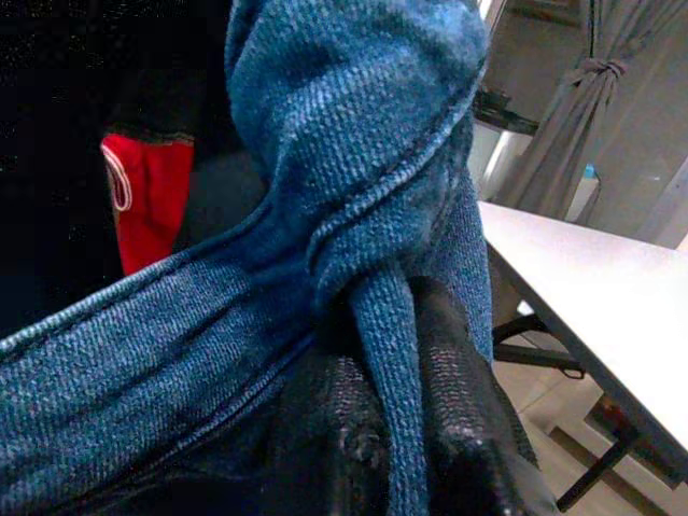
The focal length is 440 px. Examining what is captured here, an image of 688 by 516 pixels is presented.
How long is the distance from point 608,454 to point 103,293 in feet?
3.446

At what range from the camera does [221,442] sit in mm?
85

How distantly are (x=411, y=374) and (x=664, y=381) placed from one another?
0.403 metres

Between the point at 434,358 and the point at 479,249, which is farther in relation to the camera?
the point at 479,249

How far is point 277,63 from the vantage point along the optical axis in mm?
66

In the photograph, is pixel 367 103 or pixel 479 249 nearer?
pixel 367 103

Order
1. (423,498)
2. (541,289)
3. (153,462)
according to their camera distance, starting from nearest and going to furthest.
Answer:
(423,498)
(153,462)
(541,289)

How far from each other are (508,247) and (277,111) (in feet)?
1.745

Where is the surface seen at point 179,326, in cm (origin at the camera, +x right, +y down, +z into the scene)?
(-3.0, 1.2, 7.9)

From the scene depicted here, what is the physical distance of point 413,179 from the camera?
6.6 cm

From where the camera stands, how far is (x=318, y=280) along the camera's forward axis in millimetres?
70

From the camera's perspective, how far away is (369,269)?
6.4 centimetres

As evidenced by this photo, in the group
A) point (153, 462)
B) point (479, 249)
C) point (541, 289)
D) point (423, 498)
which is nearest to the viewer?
point (423, 498)

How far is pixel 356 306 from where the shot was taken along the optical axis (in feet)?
0.212

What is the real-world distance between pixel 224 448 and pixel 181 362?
0.021 m

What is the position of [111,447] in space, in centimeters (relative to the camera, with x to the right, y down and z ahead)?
(-4.0, 3.2, 7.5)

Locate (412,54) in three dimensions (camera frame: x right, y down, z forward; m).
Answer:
(0.010, -0.030, 0.064)

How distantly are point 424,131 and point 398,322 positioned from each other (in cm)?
3.0

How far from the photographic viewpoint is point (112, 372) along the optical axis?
7.5 cm

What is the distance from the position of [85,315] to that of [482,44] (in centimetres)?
8.3

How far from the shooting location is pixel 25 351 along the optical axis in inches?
2.80

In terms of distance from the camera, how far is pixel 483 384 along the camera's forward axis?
62 mm
